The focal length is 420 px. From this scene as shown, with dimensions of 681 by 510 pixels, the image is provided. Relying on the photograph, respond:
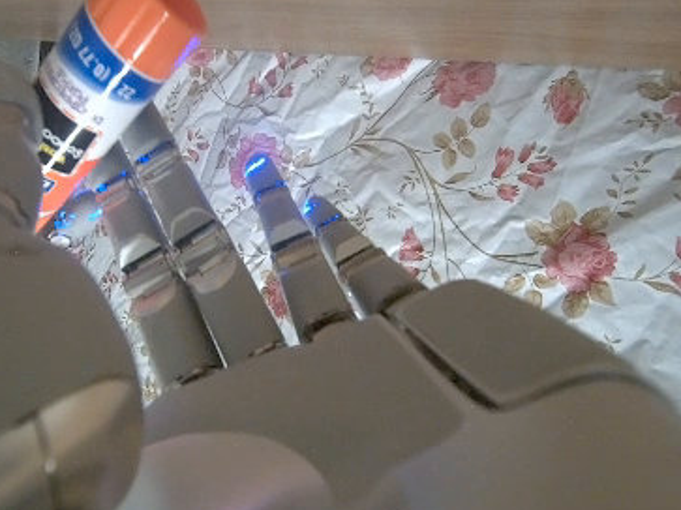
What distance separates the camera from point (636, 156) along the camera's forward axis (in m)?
0.449

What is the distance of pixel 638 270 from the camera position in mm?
441

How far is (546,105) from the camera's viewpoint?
18.70 inches

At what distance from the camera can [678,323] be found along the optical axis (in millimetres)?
434

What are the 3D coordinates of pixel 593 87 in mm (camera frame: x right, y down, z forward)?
(234, -149, 466)

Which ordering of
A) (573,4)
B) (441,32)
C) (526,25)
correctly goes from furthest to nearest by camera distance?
(441,32)
(526,25)
(573,4)

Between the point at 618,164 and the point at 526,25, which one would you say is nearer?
the point at 526,25

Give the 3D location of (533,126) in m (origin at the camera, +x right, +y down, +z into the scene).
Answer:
(0.187, -0.119, 0.476)

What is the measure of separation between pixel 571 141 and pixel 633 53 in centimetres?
7.7

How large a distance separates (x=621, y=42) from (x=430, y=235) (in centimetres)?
21.5

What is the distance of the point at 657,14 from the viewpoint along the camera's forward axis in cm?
35.0

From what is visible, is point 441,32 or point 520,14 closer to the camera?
point 520,14

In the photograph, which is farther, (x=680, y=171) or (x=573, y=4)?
(x=680, y=171)

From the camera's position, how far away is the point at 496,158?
48.4 cm

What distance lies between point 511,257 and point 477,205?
5.9cm

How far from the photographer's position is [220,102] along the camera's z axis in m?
0.598

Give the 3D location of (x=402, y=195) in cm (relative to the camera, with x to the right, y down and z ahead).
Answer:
(6.5, -6.3, 51.3)

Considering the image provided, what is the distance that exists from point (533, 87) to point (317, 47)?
0.776ft

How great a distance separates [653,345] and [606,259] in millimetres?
77

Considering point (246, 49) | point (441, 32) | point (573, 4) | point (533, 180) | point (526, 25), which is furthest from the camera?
point (246, 49)

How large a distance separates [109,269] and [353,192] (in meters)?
0.462

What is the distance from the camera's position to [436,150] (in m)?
0.504

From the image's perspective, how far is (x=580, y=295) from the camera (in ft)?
1.487
